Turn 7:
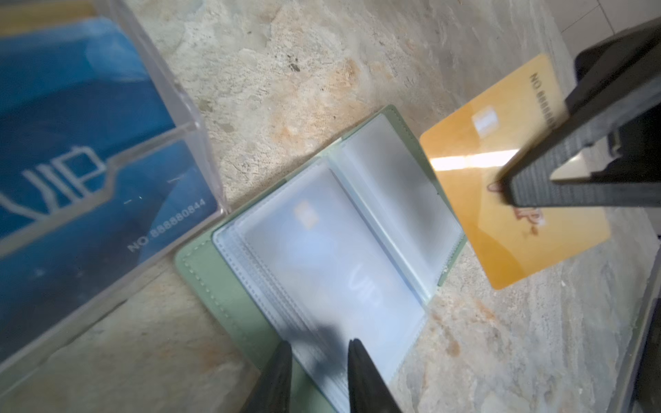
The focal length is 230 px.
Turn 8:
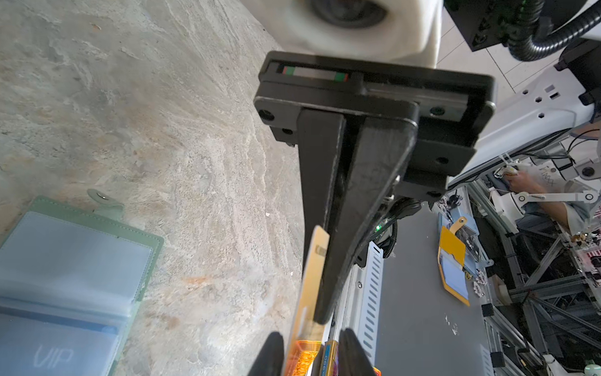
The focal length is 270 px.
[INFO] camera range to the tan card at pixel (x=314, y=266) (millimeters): 105
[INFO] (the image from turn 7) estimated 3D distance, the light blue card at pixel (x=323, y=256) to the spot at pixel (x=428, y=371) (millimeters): 93
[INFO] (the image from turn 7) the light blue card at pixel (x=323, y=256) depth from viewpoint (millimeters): 105
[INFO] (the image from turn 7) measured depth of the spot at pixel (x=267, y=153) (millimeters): 119
